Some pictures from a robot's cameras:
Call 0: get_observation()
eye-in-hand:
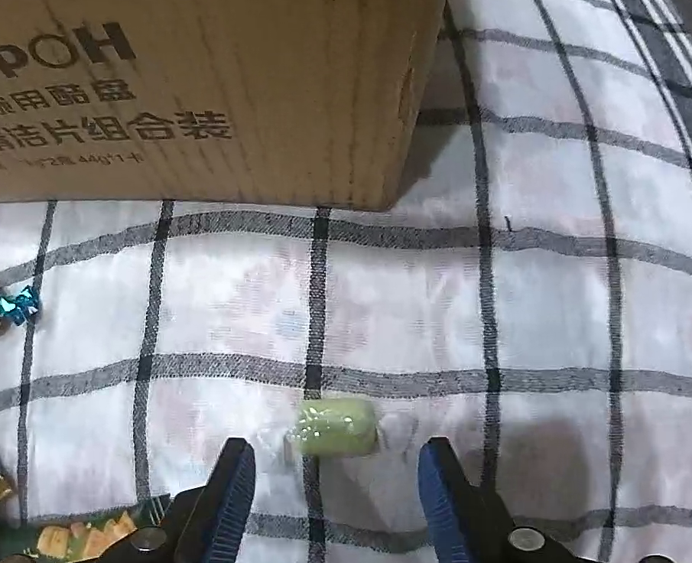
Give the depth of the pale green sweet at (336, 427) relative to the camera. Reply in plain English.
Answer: I'd say 14.3 cm.
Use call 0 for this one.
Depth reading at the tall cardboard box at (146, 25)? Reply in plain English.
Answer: The depth is 7.8 cm.
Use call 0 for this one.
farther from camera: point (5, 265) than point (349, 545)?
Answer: Yes
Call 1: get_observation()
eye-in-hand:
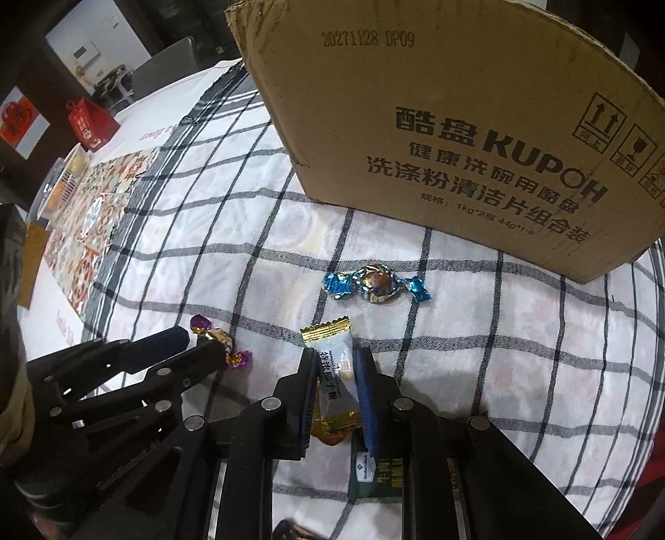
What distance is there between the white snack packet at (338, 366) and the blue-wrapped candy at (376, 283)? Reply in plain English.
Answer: Around 5.4 cm, point to point.
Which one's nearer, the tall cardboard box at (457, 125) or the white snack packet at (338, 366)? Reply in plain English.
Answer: The tall cardboard box is closer to the camera.
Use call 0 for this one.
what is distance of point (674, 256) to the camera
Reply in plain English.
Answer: Point (674, 256) sits about 16.7 cm away.
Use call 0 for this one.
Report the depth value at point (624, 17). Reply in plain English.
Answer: Around 21.1 cm.
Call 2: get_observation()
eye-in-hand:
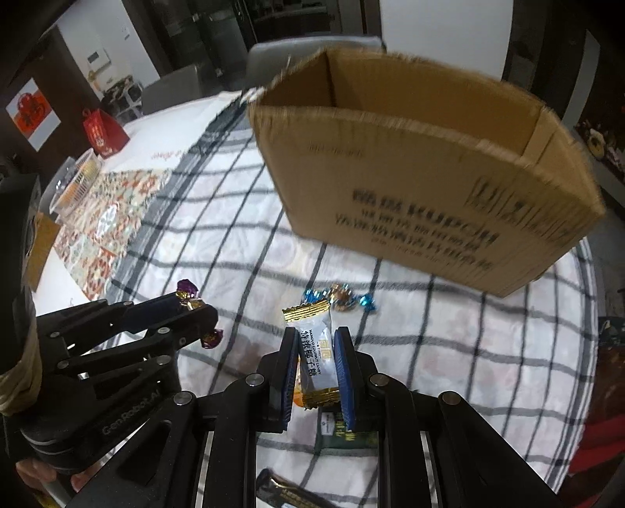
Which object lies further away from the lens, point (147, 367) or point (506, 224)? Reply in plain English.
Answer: I'd go with point (506, 224).
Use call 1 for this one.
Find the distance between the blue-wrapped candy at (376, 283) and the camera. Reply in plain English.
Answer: Roughly 14.8 cm from the viewpoint.
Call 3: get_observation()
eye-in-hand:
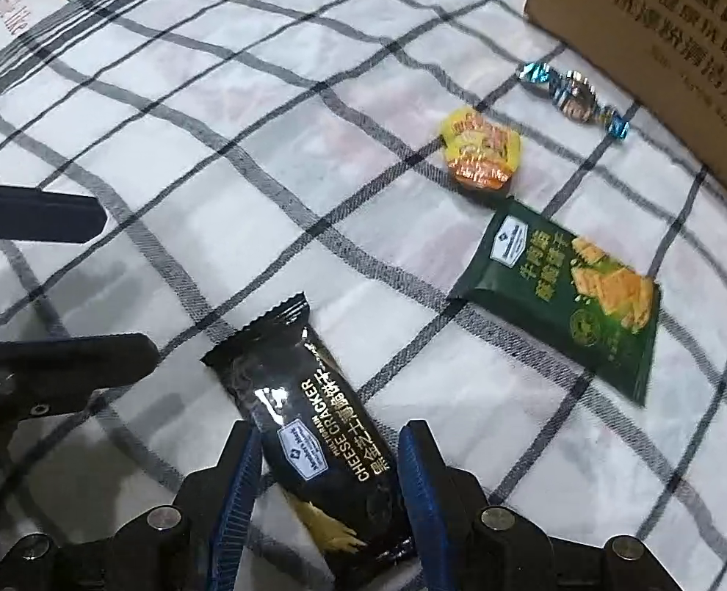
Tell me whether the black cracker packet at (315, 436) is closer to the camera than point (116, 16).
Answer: Yes
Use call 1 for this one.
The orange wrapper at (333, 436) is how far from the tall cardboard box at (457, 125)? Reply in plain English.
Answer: 15.9 cm or so.
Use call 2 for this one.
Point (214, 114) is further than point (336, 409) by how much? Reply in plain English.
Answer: Point (214, 114) is 26.4 cm farther back.
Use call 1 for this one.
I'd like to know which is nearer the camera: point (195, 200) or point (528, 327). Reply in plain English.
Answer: Should be point (528, 327).
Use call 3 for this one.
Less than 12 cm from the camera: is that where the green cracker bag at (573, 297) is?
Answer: No
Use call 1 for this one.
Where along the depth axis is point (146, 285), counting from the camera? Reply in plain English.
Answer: Its depth is about 20.2 cm.
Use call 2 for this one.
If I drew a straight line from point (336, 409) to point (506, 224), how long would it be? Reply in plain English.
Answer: I'd say 18.1 cm.
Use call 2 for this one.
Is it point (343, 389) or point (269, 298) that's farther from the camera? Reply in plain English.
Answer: Point (269, 298), I'd say.
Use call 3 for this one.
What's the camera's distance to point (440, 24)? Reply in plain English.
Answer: About 23.0 cm.
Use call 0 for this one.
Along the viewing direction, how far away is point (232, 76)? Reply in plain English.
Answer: That's 9.5 cm.
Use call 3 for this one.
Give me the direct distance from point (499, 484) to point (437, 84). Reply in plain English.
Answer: Roughly 18.3 cm in a straight line.
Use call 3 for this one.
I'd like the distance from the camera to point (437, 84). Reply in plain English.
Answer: 20.8 cm from the camera.
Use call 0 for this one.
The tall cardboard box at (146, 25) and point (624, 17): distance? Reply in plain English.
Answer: ~26.5 cm
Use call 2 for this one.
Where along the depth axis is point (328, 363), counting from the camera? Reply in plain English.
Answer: Looks like 11.6 cm.
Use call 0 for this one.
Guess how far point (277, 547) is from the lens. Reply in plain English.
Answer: Its depth is about 13.7 cm.
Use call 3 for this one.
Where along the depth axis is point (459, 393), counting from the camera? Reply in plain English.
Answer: Maybe 15.0 cm.
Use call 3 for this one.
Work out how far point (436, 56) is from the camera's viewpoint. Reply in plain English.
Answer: 21.7 cm from the camera.
